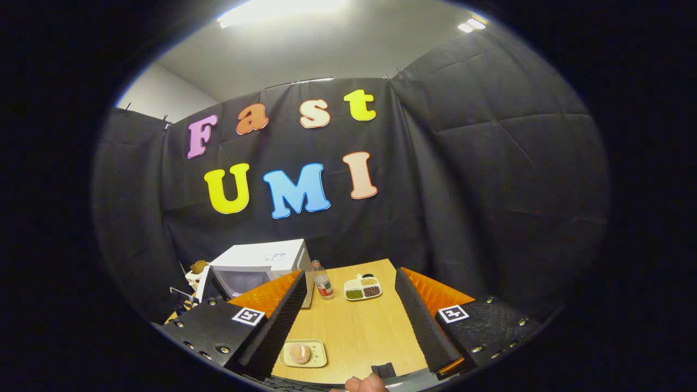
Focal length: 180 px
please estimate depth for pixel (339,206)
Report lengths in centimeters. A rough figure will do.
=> around 96 cm
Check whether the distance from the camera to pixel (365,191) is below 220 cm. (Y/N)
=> Y
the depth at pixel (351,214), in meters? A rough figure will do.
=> around 0.97 m
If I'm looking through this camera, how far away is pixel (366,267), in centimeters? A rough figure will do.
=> around 82 cm
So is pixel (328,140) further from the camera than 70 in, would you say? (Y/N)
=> N
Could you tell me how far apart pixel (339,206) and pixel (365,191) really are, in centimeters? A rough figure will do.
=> around 18 cm
